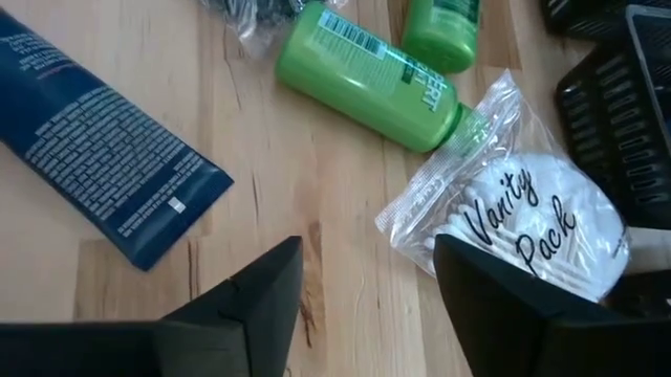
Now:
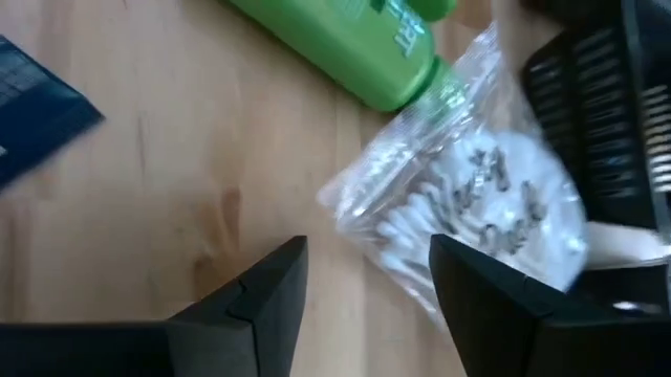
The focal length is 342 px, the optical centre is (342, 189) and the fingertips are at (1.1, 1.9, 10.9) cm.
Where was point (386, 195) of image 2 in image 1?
[429, 217]
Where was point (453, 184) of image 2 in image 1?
[486, 204]
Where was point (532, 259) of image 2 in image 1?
[567, 263]
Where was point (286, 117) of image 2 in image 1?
[349, 165]
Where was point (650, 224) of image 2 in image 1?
out of view
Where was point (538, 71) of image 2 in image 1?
[570, 92]
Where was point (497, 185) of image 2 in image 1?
[527, 201]
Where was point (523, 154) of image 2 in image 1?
[549, 173]
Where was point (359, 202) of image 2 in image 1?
[407, 224]
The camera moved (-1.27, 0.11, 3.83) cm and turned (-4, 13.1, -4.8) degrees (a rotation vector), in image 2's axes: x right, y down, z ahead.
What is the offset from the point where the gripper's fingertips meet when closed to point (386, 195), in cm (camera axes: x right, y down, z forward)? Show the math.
Same point in image 1: (429, 217)
Lens distortion: small
Without the rotation = (429, 217) rotated by (4, -13.1, 4.8) degrees = (347, 196)
Parallax in x = 347 - 386 = -39 px
Pixels from centre = 347 - 342 = 5 px
Depth = (focal length * move right - pixels from centre * move ahead) / parallax = (342 * (-1.27) - 5 * 3.83) / (-39) = (-434.34 - 19.15) / (-39) = -453.49 / (-39) = 11.6 cm
Right of the camera = (x - centre x) * depth / focal length = (386 - 342) * 11.6 / 342 = 1.5 cm
Down from the camera = (y - centre y) * depth / focal length = (195 - 189) * 11.6 / 342 = 0.2 cm
Offset = (right, down, depth) - fingertips = (1.5, 0.2, 11.6) - (1.1, 1.9, 10.9) = (0.4, -1.7, 0.7) cm
Would the fingertips close on that exact spot? maybe
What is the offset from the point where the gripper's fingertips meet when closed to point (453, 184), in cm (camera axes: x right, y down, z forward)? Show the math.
Same point in image 1: (486, 204)
Lens distortion: small
Without the rotation = (486, 204) rotated by (4, -13.1, 4.8) degrees = (400, 188)
Parallax in x = 400 - 453 = -53 px
Pixels from centre = 400 - 342 = 58 px
Depth = (focal length * move right - pixels from centre * move ahead) / parallax = (342 * (-1.27) - 58 * 3.83) / (-53) = (-434.34 - 222.14) / (-53) = -656.48 / (-53) = 12.4 cm
Right of the camera = (x - centre x) * depth / focal length = (453 - 342) * 12.4 / 342 = 4.0 cm
Down from the camera = (y - centre y) * depth / focal length = (184 - 189) * 12.4 / 342 = -0.2 cm
Offset = (right, down, depth) - fingertips = (4.0, -0.2, 12.4) - (1.1, 1.9, 10.9) = (2.9, -2.1, 1.5) cm
Would the fingertips close on that exact spot? no
